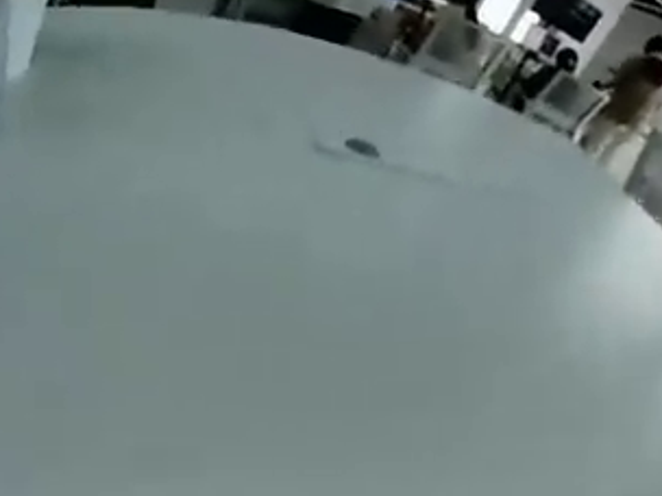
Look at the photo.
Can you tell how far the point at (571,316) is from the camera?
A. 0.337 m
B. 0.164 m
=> A. 0.337 m
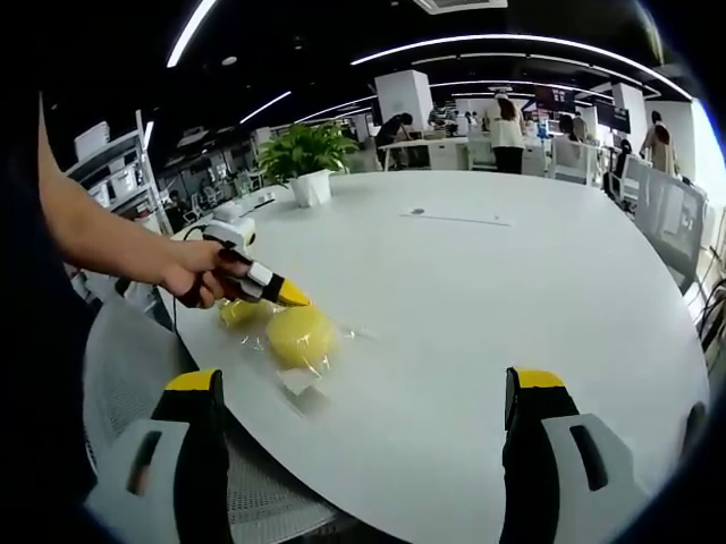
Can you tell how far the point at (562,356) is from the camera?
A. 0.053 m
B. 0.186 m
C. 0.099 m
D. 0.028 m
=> B. 0.186 m
